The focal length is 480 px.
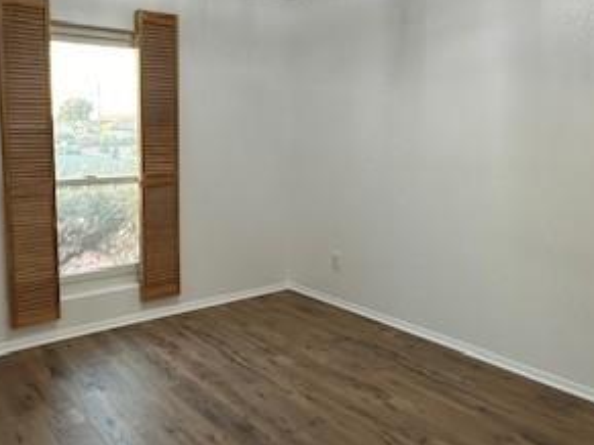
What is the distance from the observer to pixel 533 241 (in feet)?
9.70

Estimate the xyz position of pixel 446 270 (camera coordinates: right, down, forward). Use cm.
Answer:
(93, 29, 338)

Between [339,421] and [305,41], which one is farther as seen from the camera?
[305,41]

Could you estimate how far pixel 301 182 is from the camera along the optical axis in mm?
4315

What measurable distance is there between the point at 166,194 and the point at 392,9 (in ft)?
6.97

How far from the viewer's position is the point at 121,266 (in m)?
3.53

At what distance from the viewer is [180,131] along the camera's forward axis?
363 cm

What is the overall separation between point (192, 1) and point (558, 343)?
3.30m

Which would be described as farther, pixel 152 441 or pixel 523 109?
pixel 523 109

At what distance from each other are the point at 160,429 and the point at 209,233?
1.87 meters

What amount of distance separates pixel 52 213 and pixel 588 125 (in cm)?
315

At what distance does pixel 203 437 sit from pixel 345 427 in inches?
26.6

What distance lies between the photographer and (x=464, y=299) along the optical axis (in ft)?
10.8

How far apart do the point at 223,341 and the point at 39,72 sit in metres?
2.15

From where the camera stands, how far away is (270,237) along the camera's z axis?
173 inches

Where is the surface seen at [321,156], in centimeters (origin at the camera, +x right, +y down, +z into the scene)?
(16, -58, 409)

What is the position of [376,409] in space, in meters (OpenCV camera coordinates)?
(0.36, 0.93, 2.60)

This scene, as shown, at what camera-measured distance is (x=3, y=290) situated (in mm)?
2910

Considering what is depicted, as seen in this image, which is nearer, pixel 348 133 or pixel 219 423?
pixel 219 423

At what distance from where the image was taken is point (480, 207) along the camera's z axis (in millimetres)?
3151

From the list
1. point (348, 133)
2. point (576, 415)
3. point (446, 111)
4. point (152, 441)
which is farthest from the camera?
point (348, 133)

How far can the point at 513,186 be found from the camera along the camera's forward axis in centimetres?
299

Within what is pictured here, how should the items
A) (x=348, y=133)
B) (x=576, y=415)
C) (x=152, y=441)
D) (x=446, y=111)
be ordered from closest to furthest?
(x=152, y=441), (x=576, y=415), (x=446, y=111), (x=348, y=133)
